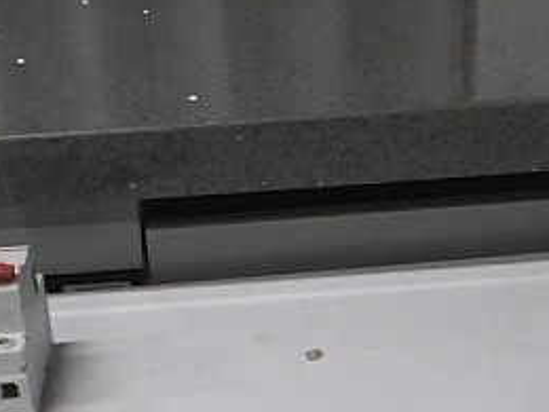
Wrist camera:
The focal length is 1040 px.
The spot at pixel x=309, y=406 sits 47.0 cm from the camera.
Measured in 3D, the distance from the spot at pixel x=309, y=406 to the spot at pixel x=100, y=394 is 10.1 cm.
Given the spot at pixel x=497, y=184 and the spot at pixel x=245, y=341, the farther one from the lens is the spot at pixel x=497, y=184.
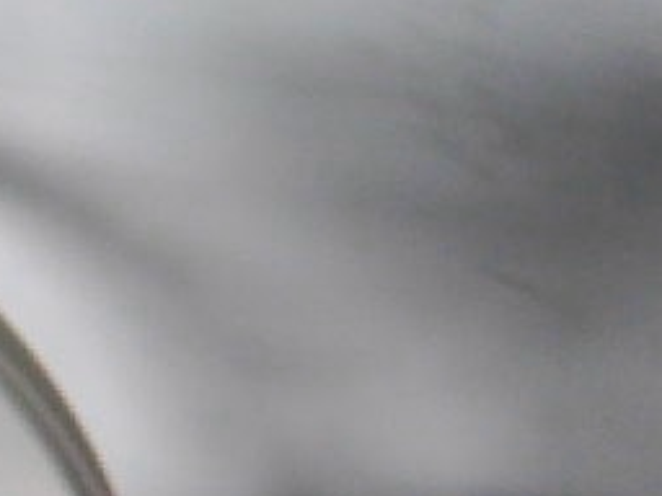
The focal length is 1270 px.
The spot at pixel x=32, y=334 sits 15.4 cm from the camera.
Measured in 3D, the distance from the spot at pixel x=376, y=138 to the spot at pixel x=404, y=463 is 4.0 cm.
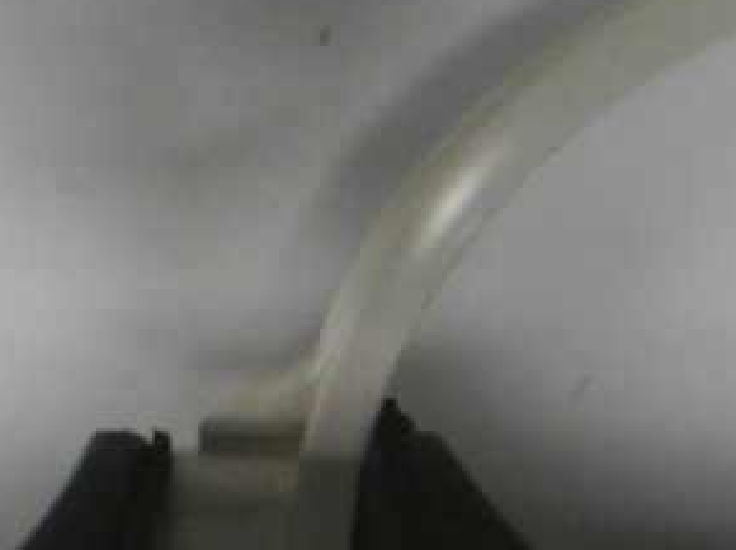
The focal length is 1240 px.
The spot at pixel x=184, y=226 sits 14.5 cm from the camera.
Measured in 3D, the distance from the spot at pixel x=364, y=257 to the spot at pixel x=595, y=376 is 4.3 cm.
